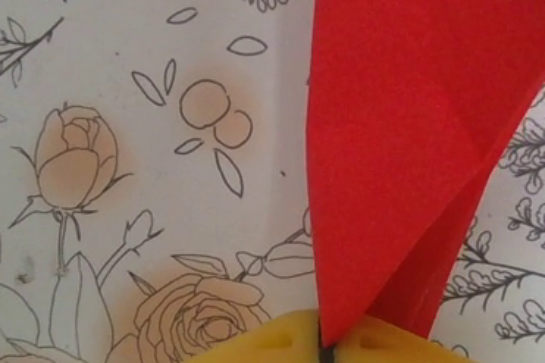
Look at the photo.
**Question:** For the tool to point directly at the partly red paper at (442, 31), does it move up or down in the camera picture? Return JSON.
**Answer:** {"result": "up"}

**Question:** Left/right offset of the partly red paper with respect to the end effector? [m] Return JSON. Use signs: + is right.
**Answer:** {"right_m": 0.013}

